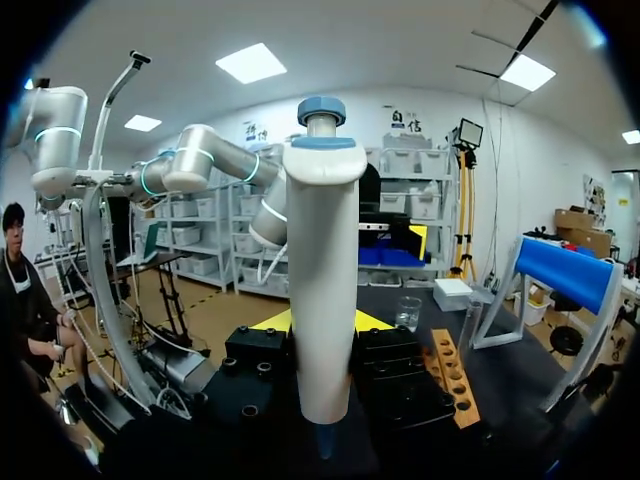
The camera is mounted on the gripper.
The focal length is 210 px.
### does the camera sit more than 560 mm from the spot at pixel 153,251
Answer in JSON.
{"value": true}

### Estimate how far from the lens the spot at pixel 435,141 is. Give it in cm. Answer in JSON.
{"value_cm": 207.9}

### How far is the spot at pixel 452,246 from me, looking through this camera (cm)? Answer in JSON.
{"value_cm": 169.4}

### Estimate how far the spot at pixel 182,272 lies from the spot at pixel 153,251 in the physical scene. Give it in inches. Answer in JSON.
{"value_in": 67.6}

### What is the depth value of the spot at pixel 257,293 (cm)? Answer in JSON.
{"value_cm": 245.3}

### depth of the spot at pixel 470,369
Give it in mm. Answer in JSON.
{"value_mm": 288}

